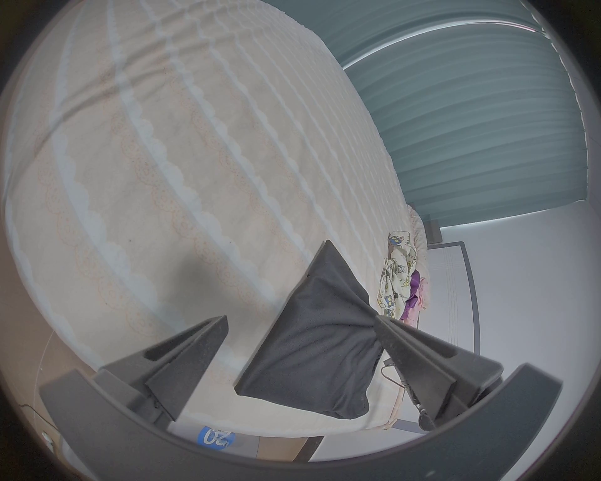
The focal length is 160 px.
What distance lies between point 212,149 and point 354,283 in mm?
272

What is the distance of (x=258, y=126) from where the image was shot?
0.620 feet

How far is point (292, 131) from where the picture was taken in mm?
240

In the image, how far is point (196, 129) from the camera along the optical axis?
5.06 inches

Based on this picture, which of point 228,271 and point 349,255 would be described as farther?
point 349,255

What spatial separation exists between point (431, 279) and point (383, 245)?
1033 millimetres

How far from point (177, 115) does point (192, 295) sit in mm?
174

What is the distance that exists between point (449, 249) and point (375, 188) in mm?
1280

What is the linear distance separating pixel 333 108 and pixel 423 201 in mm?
1518

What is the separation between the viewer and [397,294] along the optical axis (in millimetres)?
435

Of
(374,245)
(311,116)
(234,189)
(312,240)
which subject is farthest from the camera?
(374,245)

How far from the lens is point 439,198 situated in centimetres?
127.3

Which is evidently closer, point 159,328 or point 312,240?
point 159,328

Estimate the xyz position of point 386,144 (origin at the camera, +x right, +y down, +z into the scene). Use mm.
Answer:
(775, -859, 1214)

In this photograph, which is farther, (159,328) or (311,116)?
(311,116)

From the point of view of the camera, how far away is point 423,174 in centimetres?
121.0

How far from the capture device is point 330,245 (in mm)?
244

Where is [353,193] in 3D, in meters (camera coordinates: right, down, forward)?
(0.131, -0.115, 0.375)

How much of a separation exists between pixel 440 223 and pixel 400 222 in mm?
1153

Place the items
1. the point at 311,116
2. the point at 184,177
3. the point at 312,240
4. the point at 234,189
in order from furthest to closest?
the point at 311,116
the point at 312,240
the point at 234,189
the point at 184,177

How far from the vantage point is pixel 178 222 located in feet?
0.374

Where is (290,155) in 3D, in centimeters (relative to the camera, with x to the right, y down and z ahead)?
(-1.4, -12.9, 22.8)

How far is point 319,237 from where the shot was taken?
249 mm
